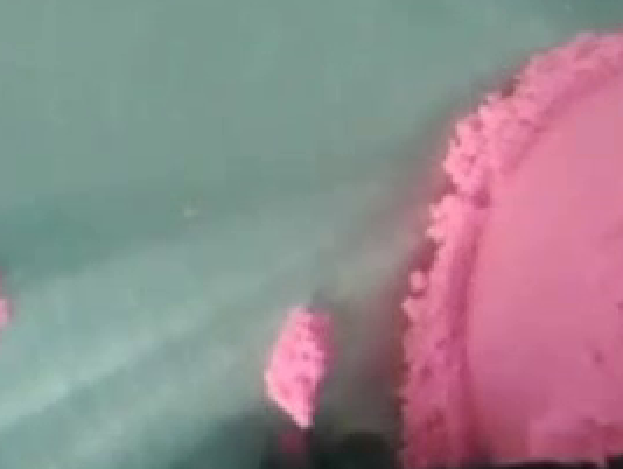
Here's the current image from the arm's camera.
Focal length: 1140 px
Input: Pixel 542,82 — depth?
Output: 12 cm
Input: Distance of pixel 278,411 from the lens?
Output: 12 cm
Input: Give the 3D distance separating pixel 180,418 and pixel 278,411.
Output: 1 cm
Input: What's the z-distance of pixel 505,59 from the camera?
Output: 13 cm
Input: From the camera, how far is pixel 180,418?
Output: 12 cm
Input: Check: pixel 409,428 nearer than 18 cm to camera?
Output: yes
